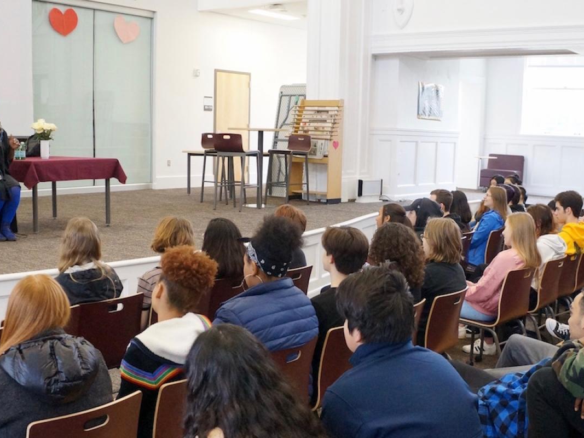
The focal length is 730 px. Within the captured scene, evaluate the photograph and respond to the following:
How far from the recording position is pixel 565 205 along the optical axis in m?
5.29

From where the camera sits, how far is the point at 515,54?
10.6m

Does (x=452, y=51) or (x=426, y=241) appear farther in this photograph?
(x=452, y=51)

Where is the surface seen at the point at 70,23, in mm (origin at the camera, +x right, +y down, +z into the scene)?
(-3295, -2908, 10867)

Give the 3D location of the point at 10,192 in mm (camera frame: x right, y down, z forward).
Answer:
(-2612, -246, 6765)

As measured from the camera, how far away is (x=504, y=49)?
10146 millimetres

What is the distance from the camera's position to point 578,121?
13734 millimetres

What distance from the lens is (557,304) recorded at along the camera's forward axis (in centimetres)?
501

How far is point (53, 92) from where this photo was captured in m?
10.8

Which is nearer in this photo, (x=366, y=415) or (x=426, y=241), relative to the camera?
(x=366, y=415)

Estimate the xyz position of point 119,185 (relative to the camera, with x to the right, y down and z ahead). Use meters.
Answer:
(-2.81, -0.55, 11.88)

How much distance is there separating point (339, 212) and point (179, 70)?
4.37 m

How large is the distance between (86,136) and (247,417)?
1063 cm

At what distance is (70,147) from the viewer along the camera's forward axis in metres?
11.2

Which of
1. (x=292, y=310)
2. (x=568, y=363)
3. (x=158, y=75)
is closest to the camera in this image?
(x=568, y=363)

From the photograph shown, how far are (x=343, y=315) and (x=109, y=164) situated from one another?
20.1 feet

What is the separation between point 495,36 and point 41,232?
6.55 metres

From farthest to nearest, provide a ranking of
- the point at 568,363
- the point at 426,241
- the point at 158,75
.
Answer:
1. the point at 158,75
2. the point at 426,241
3. the point at 568,363

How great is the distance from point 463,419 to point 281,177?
33.8 ft

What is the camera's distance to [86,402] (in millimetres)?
2069

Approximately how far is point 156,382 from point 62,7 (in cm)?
978

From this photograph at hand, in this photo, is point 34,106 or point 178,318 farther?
point 34,106

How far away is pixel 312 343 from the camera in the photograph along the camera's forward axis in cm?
267
